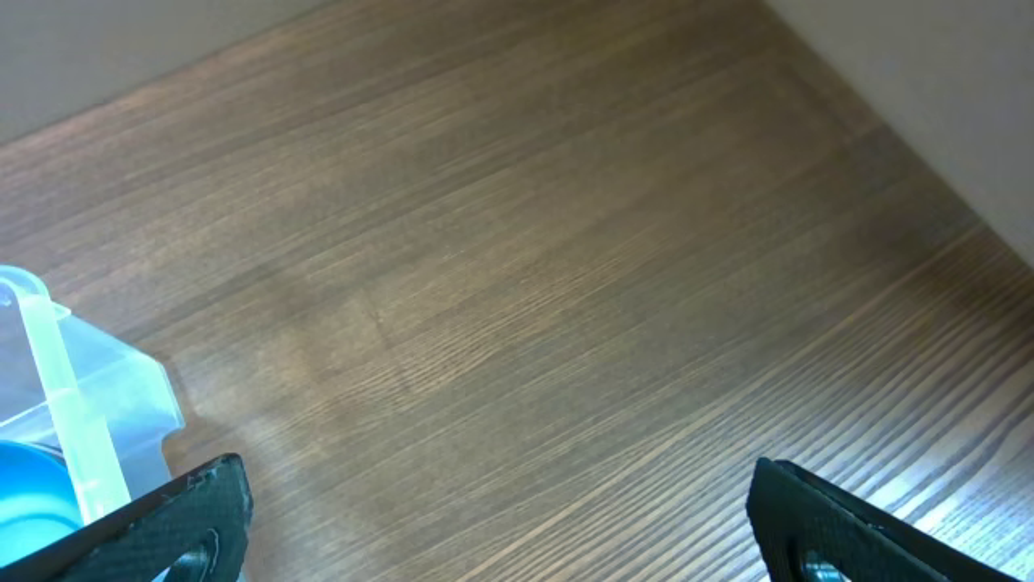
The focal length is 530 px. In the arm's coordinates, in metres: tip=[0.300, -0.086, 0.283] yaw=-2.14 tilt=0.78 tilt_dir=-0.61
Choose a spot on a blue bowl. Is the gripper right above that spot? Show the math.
Blue bowl: pixel (41, 516)
Going straight down, the gripper lands at: (497, 480)
Offset right in the picture ~ -0.281 m
Offset up in the picture ~ -0.024 m
Picture right, in the arm's axes = (cos(yaw), sin(yaw)) = (cos(-2.14), sin(-2.14)) = (-0.539, -0.842)
Picture up, in the arm's axes = (-sin(yaw), cos(yaw)) = (0.842, -0.539)
Move = offset right * picture right + offset up * picture up = -0.281 * (-0.539, -0.842) + (-0.024) * (0.842, -0.539) = (0.131, 0.250) m
New position = tip + move = (0.300, -0.086) + (0.131, 0.250) = (0.431, 0.164) m
Distance to move = sqrt(0.131**2 + 0.250**2) = 0.282 m
Lined up (within 0.02 m)? 0.282 >= 0.02, so no
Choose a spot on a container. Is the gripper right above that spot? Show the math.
Container: pixel (88, 398)
Going straight down, the gripper lands at: (497, 480)
Offset right in the picture ~ -0.216 m
Offset up in the picture ~ 0.037 m
Picture right, in the arm's axes = (cos(yaw), sin(yaw)) = (cos(-2.14), sin(-2.14)) = (-0.539, -0.842)
Picture up, in the arm's axes = (-sin(yaw), cos(yaw)) = (0.842, -0.539)
Move = offset right * picture right + offset up * picture up = -0.216 * (-0.539, -0.842) + 0.037 * (0.842, -0.539) = (0.148, 0.162) m
New position = tip + move = (0.300, -0.086) + (0.148, 0.162) = (0.448, 0.076) m
Distance to move = sqrt(0.148**2 + 0.162**2) = 0.219 m
Lined up (within 0.02 m)? 0.219 >= 0.02, so no
